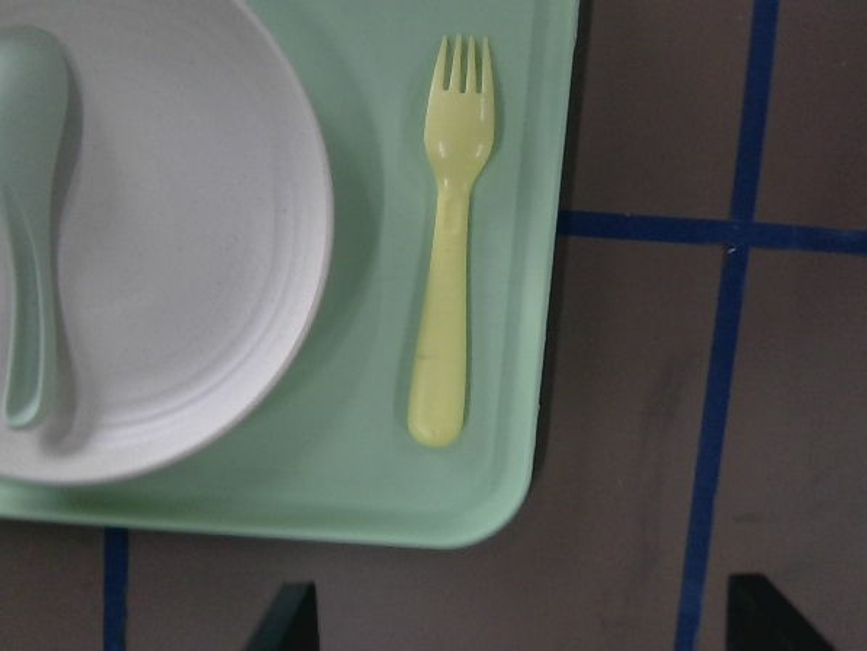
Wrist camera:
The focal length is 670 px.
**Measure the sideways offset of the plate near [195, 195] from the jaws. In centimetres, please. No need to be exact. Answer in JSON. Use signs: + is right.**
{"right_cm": -12}

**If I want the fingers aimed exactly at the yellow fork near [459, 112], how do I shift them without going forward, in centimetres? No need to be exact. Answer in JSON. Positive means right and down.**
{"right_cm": -2, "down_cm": -14}

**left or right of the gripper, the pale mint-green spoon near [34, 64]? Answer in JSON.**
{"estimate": "left"}

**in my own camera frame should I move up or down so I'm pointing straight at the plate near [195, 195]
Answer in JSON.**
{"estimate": "up"}

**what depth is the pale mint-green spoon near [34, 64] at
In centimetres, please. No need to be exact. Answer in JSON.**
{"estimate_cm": 24}

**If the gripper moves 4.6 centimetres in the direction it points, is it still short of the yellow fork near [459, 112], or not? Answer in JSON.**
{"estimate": true}

